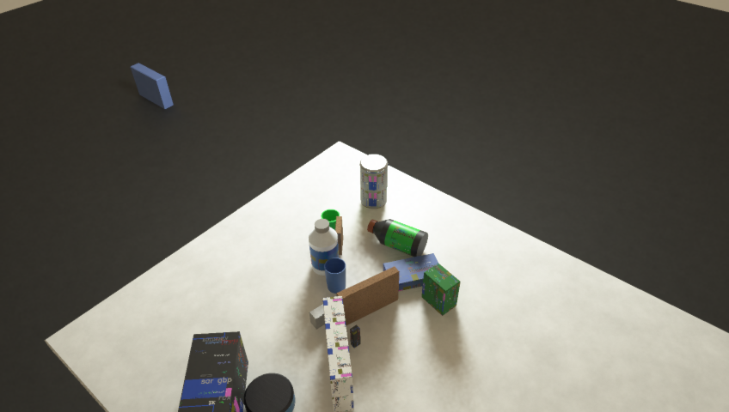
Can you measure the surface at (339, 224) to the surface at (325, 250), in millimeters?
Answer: 89 millimeters.
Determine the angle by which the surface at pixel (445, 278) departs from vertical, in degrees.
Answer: 90°.
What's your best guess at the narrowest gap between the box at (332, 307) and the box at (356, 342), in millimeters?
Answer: 9 millimeters.
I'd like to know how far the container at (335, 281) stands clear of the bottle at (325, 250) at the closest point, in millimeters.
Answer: 14 millimeters.
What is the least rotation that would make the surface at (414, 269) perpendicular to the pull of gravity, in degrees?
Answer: 0°.
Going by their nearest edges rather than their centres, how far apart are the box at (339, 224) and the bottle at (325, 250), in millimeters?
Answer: 6 millimeters.
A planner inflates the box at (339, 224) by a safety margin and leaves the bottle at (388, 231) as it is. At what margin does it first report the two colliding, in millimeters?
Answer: 55 millimeters.
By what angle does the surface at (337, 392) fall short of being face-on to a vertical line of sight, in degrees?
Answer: 90°.
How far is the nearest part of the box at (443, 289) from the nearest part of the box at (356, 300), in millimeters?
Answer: 49 millimeters.
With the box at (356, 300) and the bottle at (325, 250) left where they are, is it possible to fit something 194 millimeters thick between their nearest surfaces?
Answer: No.
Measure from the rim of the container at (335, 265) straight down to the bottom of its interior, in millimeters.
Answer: 59 millimeters.
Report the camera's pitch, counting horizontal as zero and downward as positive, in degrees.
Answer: 42°.
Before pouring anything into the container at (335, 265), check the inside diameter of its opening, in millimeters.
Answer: 41 millimeters.
